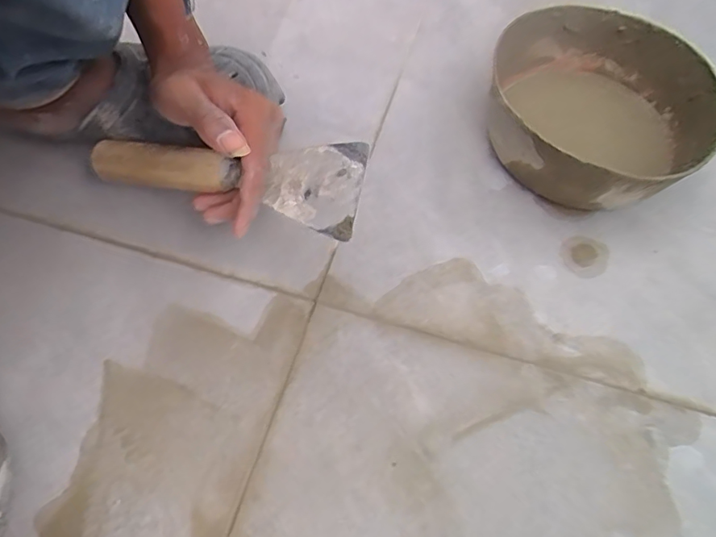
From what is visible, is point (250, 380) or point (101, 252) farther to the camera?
point (101, 252)

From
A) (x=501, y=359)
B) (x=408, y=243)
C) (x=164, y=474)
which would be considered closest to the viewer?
(x=164, y=474)

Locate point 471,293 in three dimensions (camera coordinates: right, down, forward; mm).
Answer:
(86, 18, 377)

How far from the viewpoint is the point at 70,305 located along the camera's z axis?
363mm

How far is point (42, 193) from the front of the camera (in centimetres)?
40.7

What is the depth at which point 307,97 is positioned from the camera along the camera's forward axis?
46.9cm

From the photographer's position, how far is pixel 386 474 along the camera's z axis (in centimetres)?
31.7

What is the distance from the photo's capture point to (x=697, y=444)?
0.329 meters

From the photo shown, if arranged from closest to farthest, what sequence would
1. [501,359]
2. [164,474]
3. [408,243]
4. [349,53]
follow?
[164,474]
[501,359]
[408,243]
[349,53]

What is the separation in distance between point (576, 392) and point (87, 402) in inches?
12.92

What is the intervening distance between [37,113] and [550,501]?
0.461m

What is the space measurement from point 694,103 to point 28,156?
561 millimetres

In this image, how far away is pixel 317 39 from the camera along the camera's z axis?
1.649ft

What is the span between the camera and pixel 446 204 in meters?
0.415

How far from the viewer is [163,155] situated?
0.363m

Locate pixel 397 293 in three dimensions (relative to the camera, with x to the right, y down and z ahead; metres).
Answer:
(0.030, 0.019, 0.377)

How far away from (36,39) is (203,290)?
19.3 cm

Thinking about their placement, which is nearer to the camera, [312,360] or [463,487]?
[463,487]

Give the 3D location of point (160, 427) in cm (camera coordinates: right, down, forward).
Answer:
(-12.8, 10.2, 32.6)

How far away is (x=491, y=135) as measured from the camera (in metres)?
0.421

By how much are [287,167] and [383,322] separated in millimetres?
131

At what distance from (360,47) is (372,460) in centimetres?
38.7

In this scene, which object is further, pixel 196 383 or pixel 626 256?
pixel 626 256
